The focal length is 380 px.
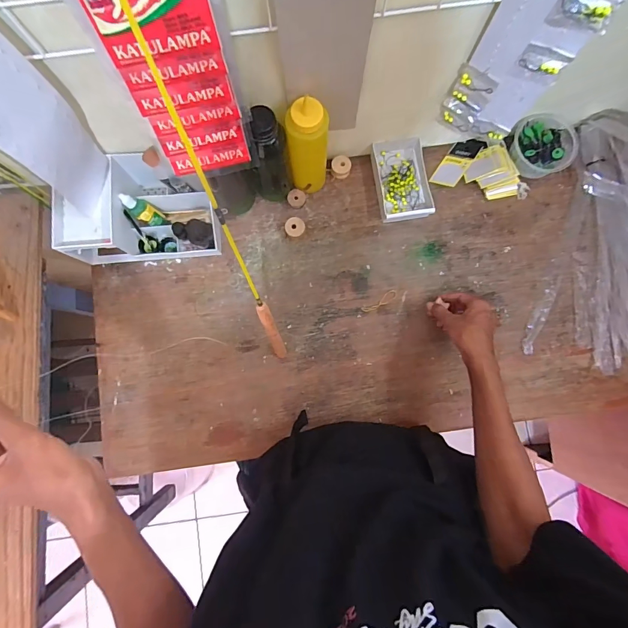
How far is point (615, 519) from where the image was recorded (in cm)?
130.3

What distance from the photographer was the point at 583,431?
0.973m

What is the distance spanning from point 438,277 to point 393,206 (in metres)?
0.146

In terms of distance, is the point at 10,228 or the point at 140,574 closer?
the point at 140,574

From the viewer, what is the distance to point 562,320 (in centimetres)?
63.8

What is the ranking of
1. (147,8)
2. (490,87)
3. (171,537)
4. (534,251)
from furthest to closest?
(171,537) → (534,251) → (490,87) → (147,8)

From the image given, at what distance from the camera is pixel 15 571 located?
1.696 feet

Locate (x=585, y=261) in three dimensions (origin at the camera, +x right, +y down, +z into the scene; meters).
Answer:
(0.459, -0.089, 0.638)

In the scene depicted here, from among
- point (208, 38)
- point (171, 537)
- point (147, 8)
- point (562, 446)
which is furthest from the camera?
point (171, 537)

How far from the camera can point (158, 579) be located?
35.6cm

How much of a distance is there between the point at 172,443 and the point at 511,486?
1.617 ft

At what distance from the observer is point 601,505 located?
131.9 centimetres

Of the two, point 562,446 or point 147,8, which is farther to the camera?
point 562,446

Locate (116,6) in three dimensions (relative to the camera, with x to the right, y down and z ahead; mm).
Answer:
(-161, -252, 309)

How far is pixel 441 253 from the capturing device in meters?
0.656

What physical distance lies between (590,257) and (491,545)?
1.626 ft

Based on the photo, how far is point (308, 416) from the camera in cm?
62.6

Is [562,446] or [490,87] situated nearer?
[490,87]

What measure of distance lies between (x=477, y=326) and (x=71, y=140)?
0.579 m

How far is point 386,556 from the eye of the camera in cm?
30.6

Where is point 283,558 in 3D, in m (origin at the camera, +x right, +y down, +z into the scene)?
(-0.026, 0.206, 0.317)

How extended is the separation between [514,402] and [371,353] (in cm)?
25.2

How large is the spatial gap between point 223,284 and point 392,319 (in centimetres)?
29.7
